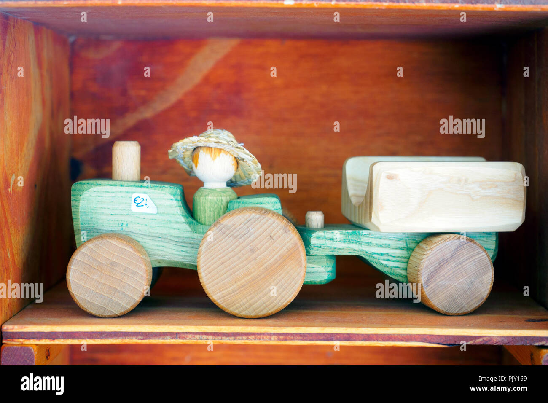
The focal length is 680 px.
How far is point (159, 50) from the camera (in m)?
0.455
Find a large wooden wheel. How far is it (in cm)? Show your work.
Position in the image: (251, 262)
Opposite edges: (247, 317), (257, 207)
Apparent size = sqrt((257 - 247)^2 + (317 - 207)^2) = 110 px
Actual size: about 5.8 cm
Distance = focal length * actual size / apparent size = 680 * 5.8 / 110 = 35.9 cm
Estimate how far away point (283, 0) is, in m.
0.337
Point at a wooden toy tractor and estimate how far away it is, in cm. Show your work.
Position in the image: (300, 253)
Opposite edges: (76, 250), (520, 220)
Apparent size = sqrt((520 - 76)^2 + (250 - 220)^2) = 445 px
Actual size: about 23.9 cm
Distance = focal length * actual size / apparent size = 680 * 23.9 / 445 = 36.5 cm
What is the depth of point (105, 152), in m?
0.459
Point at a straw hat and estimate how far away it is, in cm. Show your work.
Position in the image: (222, 143)
Opposite edges: (173, 144), (259, 167)
Apparent size = sqrt((259 - 173)^2 + (167 - 144)^2) = 89 px
Actual size: about 5.0 cm
Distance = focal length * actual size / apparent size = 680 * 5.0 / 89 = 38.2 cm
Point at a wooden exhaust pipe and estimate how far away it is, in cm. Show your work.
Position in the image: (126, 160)
Opposite edges: (126, 141), (126, 180)
Apparent size = 180 - 141 = 39 px
Actual size: about 2.2 cm
Distance = focal length * actual size / apparent size = 680 * 2.2 / 39 = 38.4 cm
